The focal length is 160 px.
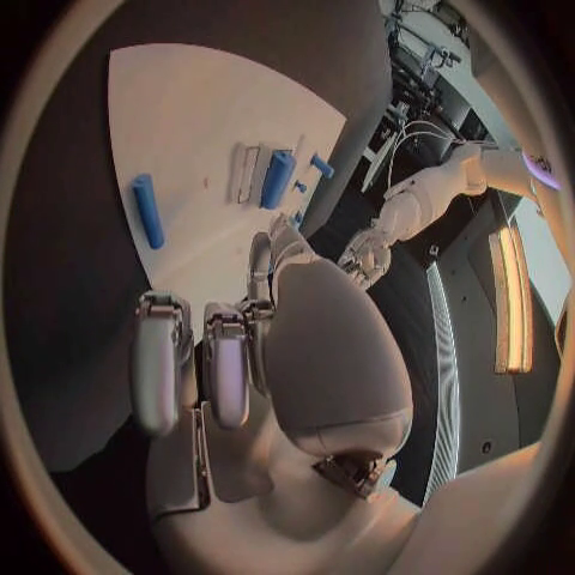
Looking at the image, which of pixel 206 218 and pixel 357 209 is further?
pixel 357 209

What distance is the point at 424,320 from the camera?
1.51m

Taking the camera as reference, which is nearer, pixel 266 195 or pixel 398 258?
pixel 266 195

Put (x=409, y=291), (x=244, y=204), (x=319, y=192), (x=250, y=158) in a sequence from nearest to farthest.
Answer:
(x=250, y=158), (x=244, y=204), (x=319, y=192), (x=409, y=291)

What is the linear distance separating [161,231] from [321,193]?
45.0 cm

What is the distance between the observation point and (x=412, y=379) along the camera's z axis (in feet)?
3.48

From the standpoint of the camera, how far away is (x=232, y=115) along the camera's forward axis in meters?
0.11

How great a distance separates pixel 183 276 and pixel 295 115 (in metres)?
0.22

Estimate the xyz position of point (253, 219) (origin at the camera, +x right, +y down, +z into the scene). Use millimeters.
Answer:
(-49, -85, 245)

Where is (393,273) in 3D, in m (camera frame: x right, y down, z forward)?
(1.231, -0.114, 1.569)

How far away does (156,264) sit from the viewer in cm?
13.4

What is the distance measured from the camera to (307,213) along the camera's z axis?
0.46 meters

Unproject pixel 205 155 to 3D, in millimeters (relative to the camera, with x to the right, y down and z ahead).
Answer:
(-69, -93, 114)

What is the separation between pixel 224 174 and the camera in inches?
5.75

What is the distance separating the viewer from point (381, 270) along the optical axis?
345mm

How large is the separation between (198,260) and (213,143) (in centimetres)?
12.0

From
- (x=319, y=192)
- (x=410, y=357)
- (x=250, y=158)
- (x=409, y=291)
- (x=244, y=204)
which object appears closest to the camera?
(x=250, y=158)

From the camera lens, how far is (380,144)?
1.13 m

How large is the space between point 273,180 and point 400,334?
1.55 metres

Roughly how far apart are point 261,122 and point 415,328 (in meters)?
1.92

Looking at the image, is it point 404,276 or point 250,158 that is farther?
point 404,276

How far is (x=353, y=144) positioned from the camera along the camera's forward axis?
1.300 feet

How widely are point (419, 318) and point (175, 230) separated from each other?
7.160ft
